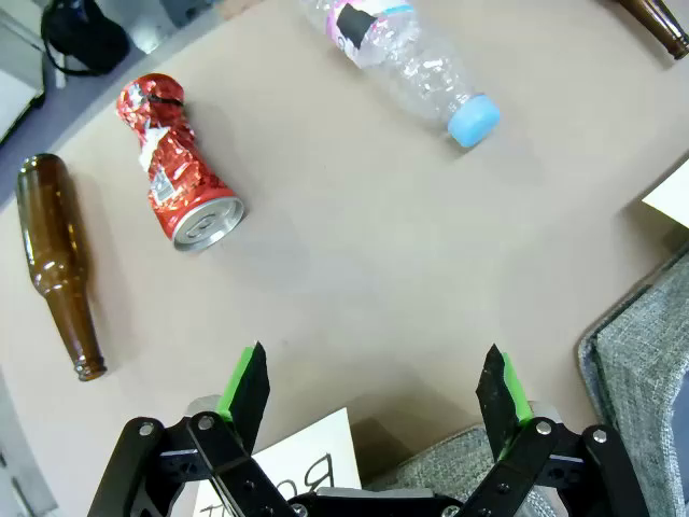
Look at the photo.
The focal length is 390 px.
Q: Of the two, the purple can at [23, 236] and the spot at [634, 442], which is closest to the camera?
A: Purple can not visible.
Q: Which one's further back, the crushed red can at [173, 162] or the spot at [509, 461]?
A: crushed red can at [173, 162]
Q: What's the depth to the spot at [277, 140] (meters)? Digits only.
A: 0.260
